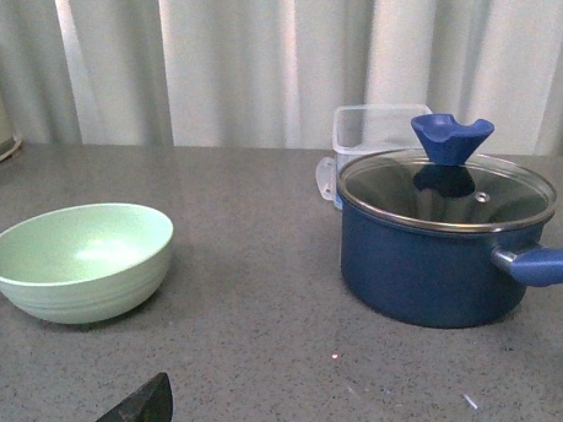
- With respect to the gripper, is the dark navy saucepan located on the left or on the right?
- Right
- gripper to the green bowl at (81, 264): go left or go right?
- Left
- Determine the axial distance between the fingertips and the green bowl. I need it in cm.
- 29.8 centimeters
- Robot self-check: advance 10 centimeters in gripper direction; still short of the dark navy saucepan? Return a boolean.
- True
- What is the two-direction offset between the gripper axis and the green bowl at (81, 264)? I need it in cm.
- Left: 22.1 centimeters, down: 13.4 centimeters
